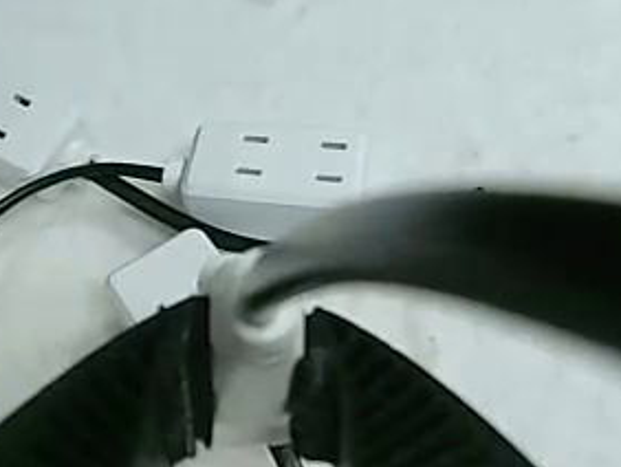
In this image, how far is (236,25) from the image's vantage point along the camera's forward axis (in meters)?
0.331

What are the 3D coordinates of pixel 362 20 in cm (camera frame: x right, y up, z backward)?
(1.7, 7.0, -32.7)

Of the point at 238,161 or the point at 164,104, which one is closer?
the point at 238,161

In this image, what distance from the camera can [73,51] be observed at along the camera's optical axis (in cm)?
33.2

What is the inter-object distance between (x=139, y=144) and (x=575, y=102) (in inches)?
5.16

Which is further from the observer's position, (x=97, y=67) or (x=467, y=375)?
(x=97, y=67)

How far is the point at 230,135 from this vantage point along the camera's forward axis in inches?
11.02

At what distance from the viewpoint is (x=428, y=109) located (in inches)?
11.88

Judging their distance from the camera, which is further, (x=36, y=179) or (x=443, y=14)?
(x=443, y=14)

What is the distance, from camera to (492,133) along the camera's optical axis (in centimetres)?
29.3

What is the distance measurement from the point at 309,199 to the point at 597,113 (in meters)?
0.092

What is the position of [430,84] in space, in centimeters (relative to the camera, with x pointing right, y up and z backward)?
(3.7, 4.6, -30.7)

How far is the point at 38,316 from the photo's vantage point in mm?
271

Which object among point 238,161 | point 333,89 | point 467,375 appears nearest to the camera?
point 467,375

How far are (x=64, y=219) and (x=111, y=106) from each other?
0.148 feet

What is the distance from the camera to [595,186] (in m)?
0.278

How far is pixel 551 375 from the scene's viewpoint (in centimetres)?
24.7

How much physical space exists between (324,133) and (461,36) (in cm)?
7.0

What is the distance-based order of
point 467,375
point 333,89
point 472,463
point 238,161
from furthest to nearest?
1. point 333,89
2. point 238,161
3. point 467,375
4. point 472,463

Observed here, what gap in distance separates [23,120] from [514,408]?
0.164 m

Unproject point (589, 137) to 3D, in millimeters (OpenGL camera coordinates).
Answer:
(79, 28, -288)

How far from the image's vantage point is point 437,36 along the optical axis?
31.9 cm
